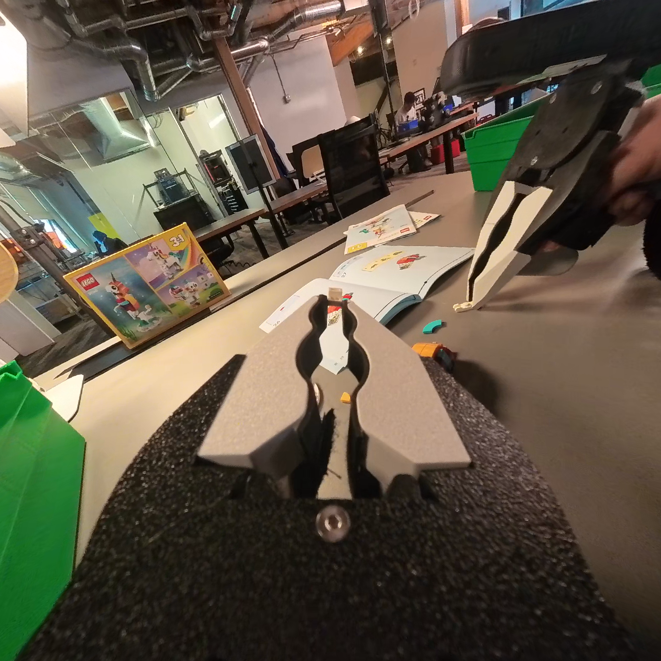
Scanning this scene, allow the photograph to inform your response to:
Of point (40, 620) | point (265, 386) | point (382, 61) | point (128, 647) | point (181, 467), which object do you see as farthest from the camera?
point (382, 61)

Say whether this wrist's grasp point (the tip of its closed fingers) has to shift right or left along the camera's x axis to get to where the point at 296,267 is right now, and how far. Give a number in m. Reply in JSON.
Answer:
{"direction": "left", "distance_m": 0.069}

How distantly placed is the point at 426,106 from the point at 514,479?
387.5 cm

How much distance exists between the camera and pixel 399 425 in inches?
2.83

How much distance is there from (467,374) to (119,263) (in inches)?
19.94

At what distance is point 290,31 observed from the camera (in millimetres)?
4570

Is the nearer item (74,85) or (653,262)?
(653,262)

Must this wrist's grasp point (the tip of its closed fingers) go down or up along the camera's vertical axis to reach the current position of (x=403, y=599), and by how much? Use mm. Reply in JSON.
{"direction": "down", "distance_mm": 55}

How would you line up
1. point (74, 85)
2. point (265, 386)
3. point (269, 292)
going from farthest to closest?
point (74, 85) → point (269, 292) → point (265, 386)

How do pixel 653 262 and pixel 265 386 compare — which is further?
pixel 653 262

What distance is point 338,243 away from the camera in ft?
1.913

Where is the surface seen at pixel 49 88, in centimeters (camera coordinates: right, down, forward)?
(-336.6, -289.6, 332.0)

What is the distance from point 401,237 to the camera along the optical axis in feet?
1.549

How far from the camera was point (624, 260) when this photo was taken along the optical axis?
23.8 centimetres

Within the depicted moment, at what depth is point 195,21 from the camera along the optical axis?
3.521 meters

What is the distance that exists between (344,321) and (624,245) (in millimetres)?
305

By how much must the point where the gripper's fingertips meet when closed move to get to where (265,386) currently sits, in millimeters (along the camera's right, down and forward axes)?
(-20, 32, -69)

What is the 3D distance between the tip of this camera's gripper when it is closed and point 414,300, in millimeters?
162

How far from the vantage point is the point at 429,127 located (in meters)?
3.015

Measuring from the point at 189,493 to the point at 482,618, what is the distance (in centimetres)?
5.4

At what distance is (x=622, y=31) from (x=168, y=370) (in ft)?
1.561

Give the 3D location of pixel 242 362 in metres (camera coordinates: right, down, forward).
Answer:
(-0.029, 0.011, 0.092)

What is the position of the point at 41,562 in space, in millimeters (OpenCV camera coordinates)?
(-166, 134, 160)

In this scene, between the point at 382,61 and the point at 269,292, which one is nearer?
the point at 269,292

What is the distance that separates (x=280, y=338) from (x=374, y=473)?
0.181 ft

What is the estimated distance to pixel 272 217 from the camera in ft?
6.990

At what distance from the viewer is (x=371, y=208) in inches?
28.49
